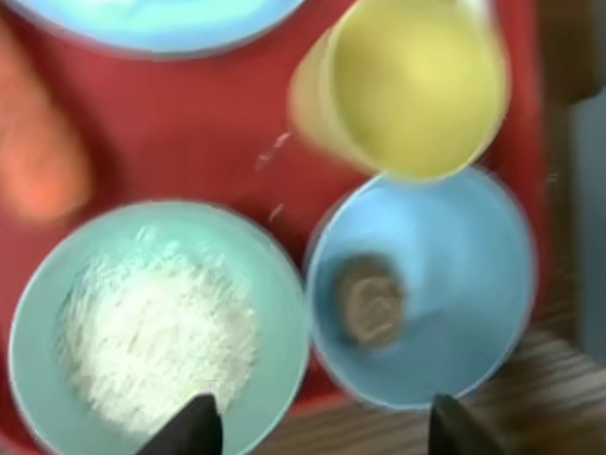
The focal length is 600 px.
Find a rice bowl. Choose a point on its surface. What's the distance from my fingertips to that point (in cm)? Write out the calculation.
Where the fingertips would meet: pixel (323, 425), depth ≈ 9.5 cm
Rice bowl: pixel (43, 378), depth ≈ 24.4 cm
Ahead = object depth - fingertip depth = 24.4 - 9.5 = 14.9 cm
Right of the fingertips ≈ -11.7 cm
Down from the fingertips ≈ 3.4 cm
Total distance = √(ahead² + right² + down²) = √(14.9² + (-11.7)² + 3.4²) = 19.2 cm
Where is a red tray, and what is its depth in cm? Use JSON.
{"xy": [201, 140], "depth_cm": 28.3}
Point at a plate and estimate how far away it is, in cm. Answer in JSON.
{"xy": [173, 33], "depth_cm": 26.1}
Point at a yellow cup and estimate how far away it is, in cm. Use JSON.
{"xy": [404, 76], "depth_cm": 27.4}
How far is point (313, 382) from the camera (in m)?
0.304
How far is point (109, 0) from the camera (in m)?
0.252
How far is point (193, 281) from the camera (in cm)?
27.8
